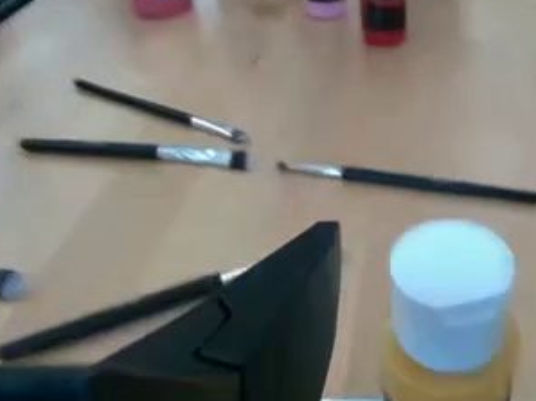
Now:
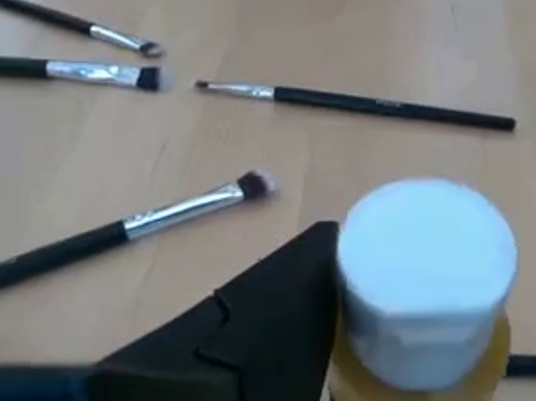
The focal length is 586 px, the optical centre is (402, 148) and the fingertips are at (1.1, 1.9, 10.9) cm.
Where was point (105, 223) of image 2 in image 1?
[205, 274]
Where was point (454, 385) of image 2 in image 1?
[485, 370]
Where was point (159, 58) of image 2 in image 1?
[246, 143]
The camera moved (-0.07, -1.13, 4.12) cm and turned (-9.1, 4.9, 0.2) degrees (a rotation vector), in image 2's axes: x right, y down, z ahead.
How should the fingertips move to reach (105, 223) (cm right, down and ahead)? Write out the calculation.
Same point in image 1: (205, 274)
Lens distortion: small
Without the rotation = (205, 274) rotated by (9.1, -4.9, -0.2) degrees = (153, 182)
Disparity in x = 153 - 105 = 48 px
Pixels from centre = 153 - 402 = -249 px
Depth = (focal length × move right - pixels from centre × move ahead) / disparity = (586 × (-0.07) - (-249) × 4.12) / 48 = (-41.02 - (-1025.88)) / 48 = 984.86 / 48 = 20.5 cm
Right of the camera = (x - centre x) × depth / focal length = (105 - 402) × 20.5 / 586 = -10.4 cm
Down from the camera = (y - centre y) × depth / focal length = (223 - 148) × 20.5 / 586 = 2.6 cm
Offset = (right, down, depth) - fingertips = (-10.4, 2.6, 20.5) - (1.1, 1.9, 10.9) = (-11.5, 0.7, 9.6) cm
Between the fingers? no
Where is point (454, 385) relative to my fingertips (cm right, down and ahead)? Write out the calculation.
Same point in image 1: (485, 370)
Lens distortion: small
Without the rotation = (485, 370) rotated by (9.1, -4.9, -0.2) degrees = (432, 267)
Disparity in y = 267 - 385 = -118 px
Pixels from centre = 267 - 148 = 119 px
Depth = (focal length × move down - pixels from centre × move ahead) / disparity = (586 × (-1.13) - 119 × 4.12) / (-118) = (-662.18 - 490.28) / (-118) = -1152.46 / (-118) = 9.8 cm
Right of the camera = (x - centre x) × depth / focal length = (454 - 402) × 9.8 / 586 = 0.9 cm
Down from the camera = (y - centre y) × depth / focal length = (385 - 148) × 9.8 / 586 = 4.0 cm
Offset = (right, down, depth) - fingertips = (0.9, 4.0, 9.8) - (1.1, 1.9, 10.9) = (-0.2, 2.1, -1.1) cm
Between the fingers? maybe
